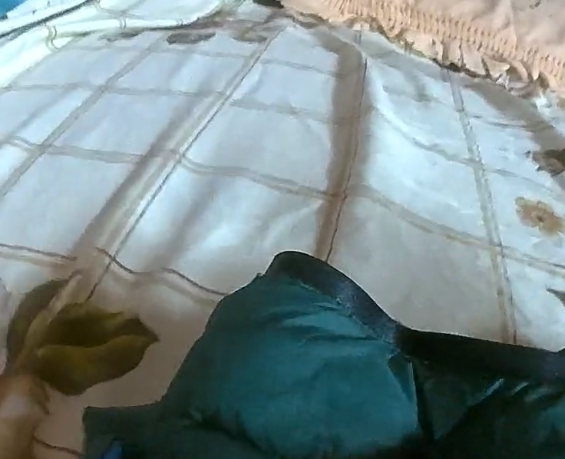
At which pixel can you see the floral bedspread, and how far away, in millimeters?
(124, 150), 306 millimeters

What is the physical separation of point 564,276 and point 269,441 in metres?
0.243

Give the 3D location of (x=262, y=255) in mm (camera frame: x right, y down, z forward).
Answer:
(-10, 13, 242)

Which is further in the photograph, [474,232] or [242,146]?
[242,146]

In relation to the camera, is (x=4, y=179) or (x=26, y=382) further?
(x=4, y=179)

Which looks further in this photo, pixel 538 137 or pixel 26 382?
pixel 538 137

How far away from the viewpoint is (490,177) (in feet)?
1.081

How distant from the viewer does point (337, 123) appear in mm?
351

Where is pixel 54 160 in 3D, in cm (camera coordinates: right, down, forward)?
(-15.3, -5.3, 29.4)

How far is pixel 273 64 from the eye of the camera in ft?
1.419

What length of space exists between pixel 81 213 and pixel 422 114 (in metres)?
0.281

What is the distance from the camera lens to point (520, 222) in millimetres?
294

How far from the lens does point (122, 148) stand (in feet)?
1.011

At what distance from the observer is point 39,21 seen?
0.497 m

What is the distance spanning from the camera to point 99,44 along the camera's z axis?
459 mm

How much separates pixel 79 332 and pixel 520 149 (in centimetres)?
36.7

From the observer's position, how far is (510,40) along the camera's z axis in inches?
25.95

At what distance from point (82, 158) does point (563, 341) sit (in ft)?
1.037
